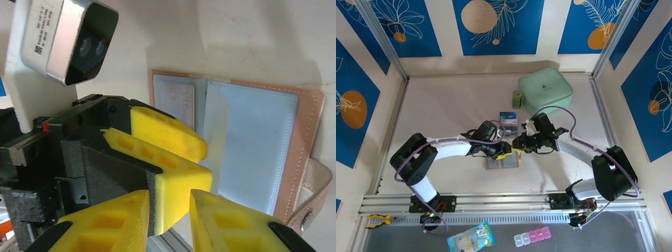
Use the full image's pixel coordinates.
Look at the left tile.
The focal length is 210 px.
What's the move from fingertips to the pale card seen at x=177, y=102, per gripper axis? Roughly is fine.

right: 1 cm / up: 1 cm / forward: 11 cm

